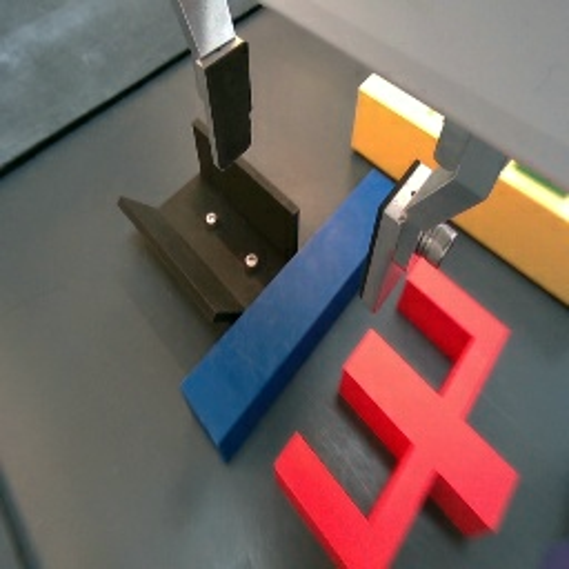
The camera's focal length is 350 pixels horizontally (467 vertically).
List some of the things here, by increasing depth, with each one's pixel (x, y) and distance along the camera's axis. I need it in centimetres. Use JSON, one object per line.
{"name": "red plastic block", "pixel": [438, 454], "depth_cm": 19.5}
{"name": "blue rectangular block", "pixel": [230, 390], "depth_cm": 20.6}
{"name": "yellow block", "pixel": [525, 223], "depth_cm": 25.9}
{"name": "black metal bracket", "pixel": [225, 234], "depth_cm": 29.8}

